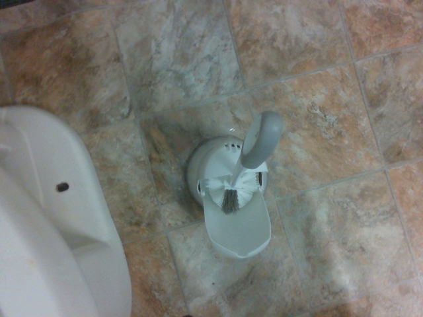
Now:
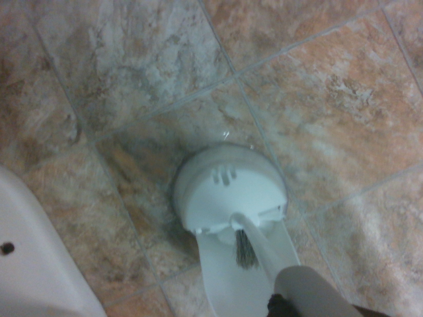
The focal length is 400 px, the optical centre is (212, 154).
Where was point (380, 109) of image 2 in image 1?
[340, 131]
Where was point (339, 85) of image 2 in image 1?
[315, 109]
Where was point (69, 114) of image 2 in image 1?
[125, 96]
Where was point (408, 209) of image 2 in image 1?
[349, 205]
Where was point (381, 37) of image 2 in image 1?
[350, 83]
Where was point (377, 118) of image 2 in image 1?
[338, 137]
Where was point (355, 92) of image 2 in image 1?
[325, 116]
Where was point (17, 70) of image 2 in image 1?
[94, 59]
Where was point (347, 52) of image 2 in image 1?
[325, 89]
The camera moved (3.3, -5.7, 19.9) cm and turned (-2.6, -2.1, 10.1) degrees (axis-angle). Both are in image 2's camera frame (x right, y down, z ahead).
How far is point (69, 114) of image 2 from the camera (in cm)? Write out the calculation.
In image 1: (125, 96)
Lens distortion: small
Corrected for the turn = (125, 96) rotated by (2.6, 2.1, -10.1) degrees = (129, 93)
Shift in x = 129 - 69 = 60 px
Pixels from centre = 129 - 212 = -83 px
Depth = (focal length * move right - pixels from centre * move ahead) / shift = (400 * 3.3 - (-83) * 19.9) / 60 = (1320 - (-1651.7)) / 60 = 2971.7 / 60 = 49.5 cm
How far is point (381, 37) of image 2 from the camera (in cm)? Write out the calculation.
In image 1: (350, 83)
Lens distortion: small
Corrected for the turn = (350, 83) rotated by (2.6, 2.1, -10.1) degrees = (351, 38)
Shift in x = 351 - 381 = -30 px
Pixels from centre = 351 - 212 = 139 px
Depth = (focal length * move right - pixels from centre * move ahead) / shift = (400 * 3.3 - 139 * 19.9) / (-30) = (1320 - 2766.1) / (-30) = -1446.1 / (-30) = 48.2 cm
